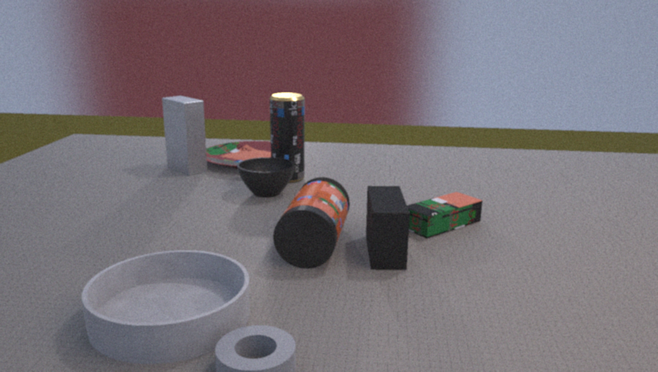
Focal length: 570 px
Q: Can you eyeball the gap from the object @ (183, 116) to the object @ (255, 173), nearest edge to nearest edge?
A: Around 11.4 cm.
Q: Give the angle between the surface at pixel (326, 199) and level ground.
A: Around 28°.
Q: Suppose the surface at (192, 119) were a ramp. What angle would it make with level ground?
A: Around 90°.
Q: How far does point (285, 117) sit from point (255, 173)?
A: Around 11.4 cm.
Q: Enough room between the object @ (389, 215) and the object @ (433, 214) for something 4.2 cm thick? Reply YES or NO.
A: NO.
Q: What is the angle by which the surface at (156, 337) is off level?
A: Around 89°.
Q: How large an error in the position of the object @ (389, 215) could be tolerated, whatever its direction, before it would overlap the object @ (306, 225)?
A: Around 2.2 cm.
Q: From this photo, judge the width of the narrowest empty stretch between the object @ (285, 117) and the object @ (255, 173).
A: Around 1.2 cm.
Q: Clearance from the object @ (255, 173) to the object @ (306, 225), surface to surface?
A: Around 6.9 cm.
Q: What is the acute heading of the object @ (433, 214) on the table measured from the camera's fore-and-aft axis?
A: Around 52°.
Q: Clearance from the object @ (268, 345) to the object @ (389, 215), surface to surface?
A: Around 16.9 cm.
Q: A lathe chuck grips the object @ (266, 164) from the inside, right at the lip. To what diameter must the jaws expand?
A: Around 7.8 cm.
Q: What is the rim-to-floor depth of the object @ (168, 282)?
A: Around 2.8 cm.
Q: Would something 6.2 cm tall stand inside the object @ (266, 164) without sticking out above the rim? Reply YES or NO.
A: NO.
